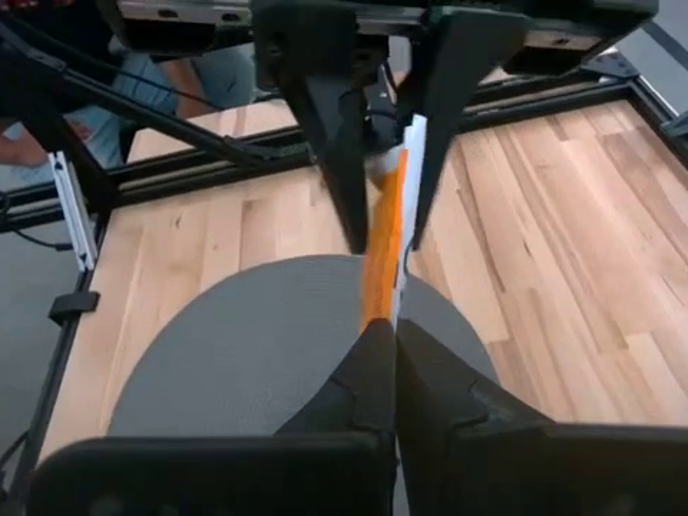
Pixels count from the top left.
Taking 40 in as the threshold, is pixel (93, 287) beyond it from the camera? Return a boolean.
false

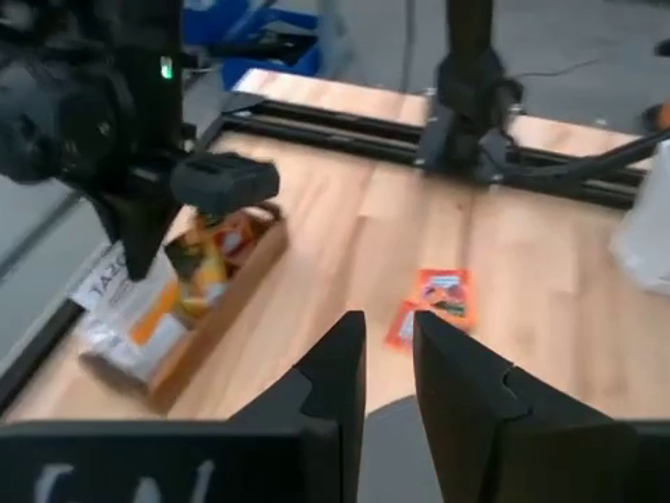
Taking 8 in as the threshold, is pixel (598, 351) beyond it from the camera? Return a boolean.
true

